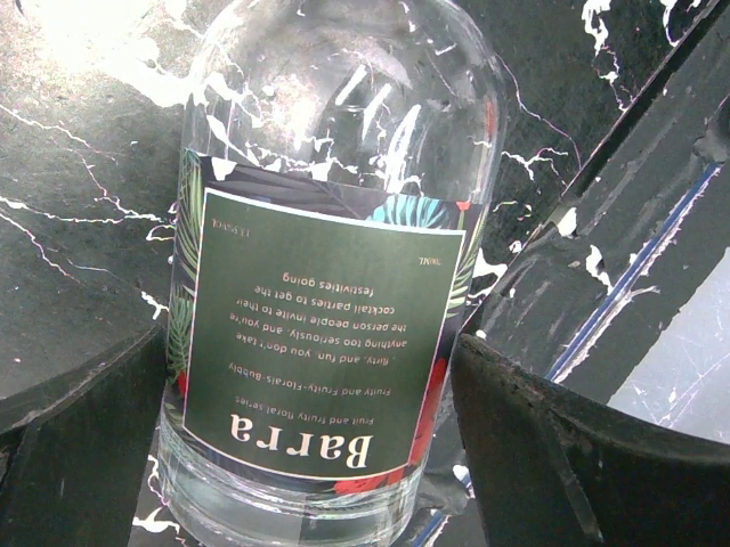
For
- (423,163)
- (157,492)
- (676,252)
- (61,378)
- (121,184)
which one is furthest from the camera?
(676,252)

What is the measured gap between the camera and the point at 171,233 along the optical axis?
0.18 m

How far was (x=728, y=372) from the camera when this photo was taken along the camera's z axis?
1.210ft

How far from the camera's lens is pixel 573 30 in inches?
8.98

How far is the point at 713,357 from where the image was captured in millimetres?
354

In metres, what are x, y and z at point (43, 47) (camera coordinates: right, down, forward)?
(-0.102, -0.072, 0.146)

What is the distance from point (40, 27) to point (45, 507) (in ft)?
0.47

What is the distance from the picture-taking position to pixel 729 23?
267mm

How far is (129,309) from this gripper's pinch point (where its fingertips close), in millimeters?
80

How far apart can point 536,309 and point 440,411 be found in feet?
0.25

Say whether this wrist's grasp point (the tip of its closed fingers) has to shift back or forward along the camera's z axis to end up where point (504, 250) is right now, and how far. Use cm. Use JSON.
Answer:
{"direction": "forward", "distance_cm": 10.4}

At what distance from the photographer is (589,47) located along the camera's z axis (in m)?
0.23

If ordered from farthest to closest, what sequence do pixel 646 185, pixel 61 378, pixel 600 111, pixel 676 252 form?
1. pixel 676 252
2. pixel 646 185
3. pixel 600 111
4. pixel 61 378

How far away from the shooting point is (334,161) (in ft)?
0.36

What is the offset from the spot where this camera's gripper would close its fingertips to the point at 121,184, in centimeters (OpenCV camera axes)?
(-6.8, -5.1, 1.9)

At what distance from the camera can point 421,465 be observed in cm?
14.3

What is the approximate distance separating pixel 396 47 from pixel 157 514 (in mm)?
215

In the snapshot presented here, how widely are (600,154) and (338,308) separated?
202 millimetres

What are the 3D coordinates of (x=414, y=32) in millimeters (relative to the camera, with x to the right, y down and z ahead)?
(11, -57, 119)

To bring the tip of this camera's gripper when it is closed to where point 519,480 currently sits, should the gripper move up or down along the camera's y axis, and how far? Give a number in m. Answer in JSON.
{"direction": "down", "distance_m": 0.020}

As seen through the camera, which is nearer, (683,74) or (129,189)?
(129,189)

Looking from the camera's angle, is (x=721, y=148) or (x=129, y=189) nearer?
(x=129, y=189)

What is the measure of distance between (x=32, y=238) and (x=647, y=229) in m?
0.30

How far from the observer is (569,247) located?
27.1 cm

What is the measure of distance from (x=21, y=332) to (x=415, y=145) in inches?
6.10

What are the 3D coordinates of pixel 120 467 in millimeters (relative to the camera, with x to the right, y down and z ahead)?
(-54, 43, 103)

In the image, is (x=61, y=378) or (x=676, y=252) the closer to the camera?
(x=61, y=378)
